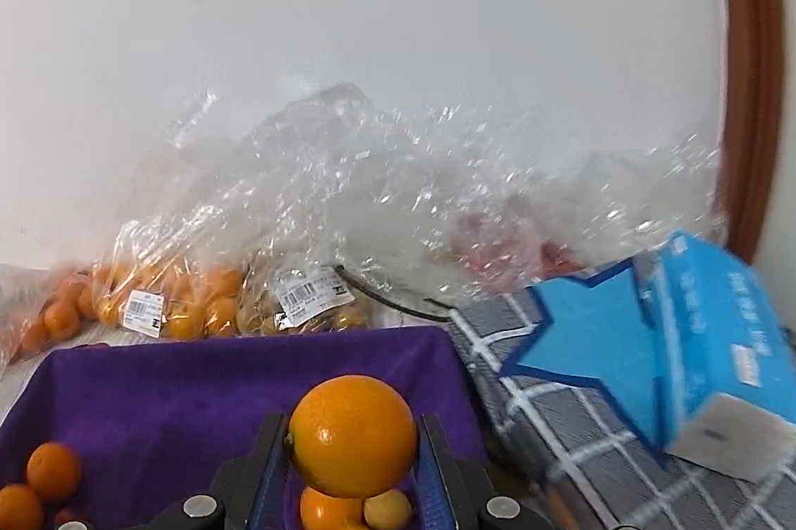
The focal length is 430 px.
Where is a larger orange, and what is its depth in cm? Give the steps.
Pixel: (352, 432)
Endpoints: (292, 446), (414, 428)
Size in pixels = sqrt((414 - 292)**2 + (446 - 428)**2) = 123 px
Real size ~ 3.2 cm
Distance = focal length * real size / size in pixels = 430 * 3.2 / 123 = 11.2 cm
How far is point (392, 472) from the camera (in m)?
0.10
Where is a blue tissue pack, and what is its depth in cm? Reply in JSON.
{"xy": [677, 330], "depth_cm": 21.0}
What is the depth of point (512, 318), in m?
0.25
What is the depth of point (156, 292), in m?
0.37
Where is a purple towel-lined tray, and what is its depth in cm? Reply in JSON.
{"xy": [150, 419], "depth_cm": 28.7}
